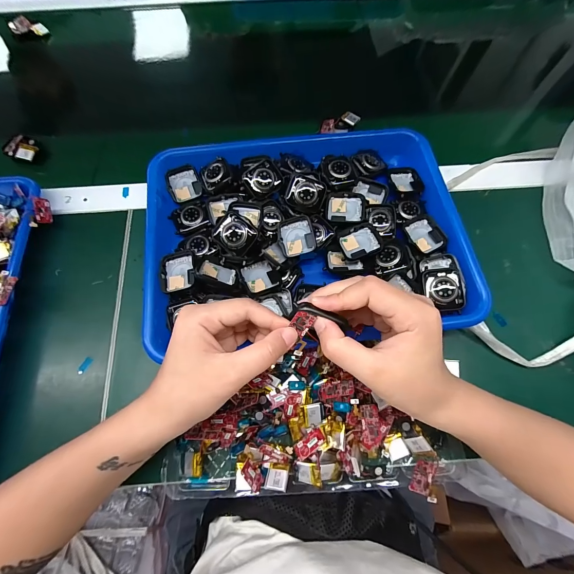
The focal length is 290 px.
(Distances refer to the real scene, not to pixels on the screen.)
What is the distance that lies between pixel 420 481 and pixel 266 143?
0.393 metres

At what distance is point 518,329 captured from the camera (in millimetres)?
308

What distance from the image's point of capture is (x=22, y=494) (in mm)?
195

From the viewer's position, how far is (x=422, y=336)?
0.185m

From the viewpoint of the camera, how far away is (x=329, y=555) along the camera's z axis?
10.65 inches

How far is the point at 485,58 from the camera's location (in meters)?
1.320

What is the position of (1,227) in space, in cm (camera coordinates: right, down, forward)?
(-31.0, -6.4, 30.5)

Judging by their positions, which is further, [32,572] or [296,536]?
[296,536]

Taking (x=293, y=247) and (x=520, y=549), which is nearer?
(x=293, y=247)

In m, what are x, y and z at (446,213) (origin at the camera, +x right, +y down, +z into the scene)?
(0.171, -0.079, 0.313)

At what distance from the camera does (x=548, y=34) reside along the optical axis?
1.124 m

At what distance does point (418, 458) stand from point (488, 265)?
0.223 metres

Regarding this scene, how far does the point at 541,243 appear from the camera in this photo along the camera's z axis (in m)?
0.341

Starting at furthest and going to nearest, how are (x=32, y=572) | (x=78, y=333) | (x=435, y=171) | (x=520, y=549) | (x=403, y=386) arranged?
1. (x=520, y=549)
2. (x=435, y=171)
3. (x=78, y=333)
4. (x=32, y=572)
5. (x=403, y=386)

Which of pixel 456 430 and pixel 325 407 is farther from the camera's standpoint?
pixel 325 407

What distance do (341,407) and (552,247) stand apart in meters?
0.312

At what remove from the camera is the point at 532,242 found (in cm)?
34.1

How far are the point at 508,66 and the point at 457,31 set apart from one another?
1032 millimetres

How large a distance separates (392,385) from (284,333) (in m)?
0.079

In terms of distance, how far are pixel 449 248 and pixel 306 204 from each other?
6.16 inches

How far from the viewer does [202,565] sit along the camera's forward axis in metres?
0.330

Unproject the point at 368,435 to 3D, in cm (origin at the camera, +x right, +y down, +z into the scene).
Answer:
(6.7, 12.3, 23.8)

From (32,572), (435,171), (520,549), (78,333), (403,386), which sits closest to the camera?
(403,386)
